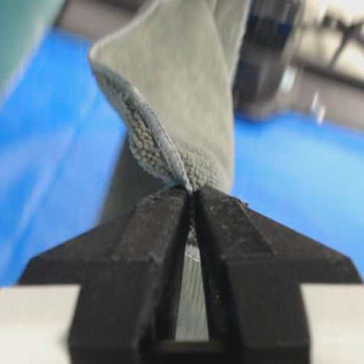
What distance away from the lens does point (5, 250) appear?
62.8 cm

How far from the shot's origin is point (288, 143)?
83.8 cm

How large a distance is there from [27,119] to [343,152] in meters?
0.537

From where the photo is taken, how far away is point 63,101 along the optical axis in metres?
0.779

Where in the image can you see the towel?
(174, 98)

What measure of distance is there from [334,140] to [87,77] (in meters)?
0.448

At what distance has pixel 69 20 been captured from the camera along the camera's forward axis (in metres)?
0.897

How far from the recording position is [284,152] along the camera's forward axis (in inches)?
32.39

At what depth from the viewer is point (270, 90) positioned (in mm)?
891

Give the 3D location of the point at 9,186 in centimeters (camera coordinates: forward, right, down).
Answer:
(67.9, -24.3, 0.7)

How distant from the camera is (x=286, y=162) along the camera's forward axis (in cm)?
80.9

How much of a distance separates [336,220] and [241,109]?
26.2 centimetres

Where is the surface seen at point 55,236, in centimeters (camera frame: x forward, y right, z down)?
(64.8, -16.9, 7.4)

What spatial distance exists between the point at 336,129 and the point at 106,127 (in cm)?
42.2

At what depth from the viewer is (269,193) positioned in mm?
761
